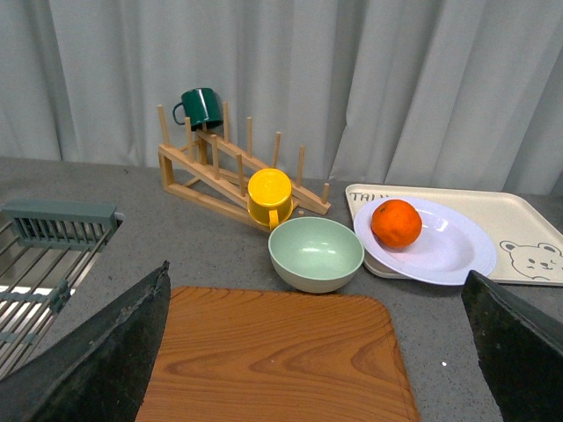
I'd like to know which is nearer the camera: the wooden board seen at (273, 360) or the spot at pixel (179, 225).
the wooden board seen at (273, 360)
Estimate the camera's range to the spot at pixel (47, 98). Round it. Spell it out.
seventy-four centimetres
Between the spot at pixel (132, 261) and the spot at pixel (136, 103), what's closest to the camera?
the spot at pixel (132, 261)
Where along the depth axis is the spot at pixel (118, 192), counting from the camera? Round it. Spell it out.
seventy-one centimetres
Which of these two is further from the camera: the spot at pixel (289, 41), the spot at pixel (358, 243)?
the spot at pixel (289, 41)
Quick check: how far is the wooden board seen at (273, 360) from the spot at pixel (358, 243)? Round it. Spell it out.
twenty-one centimetres
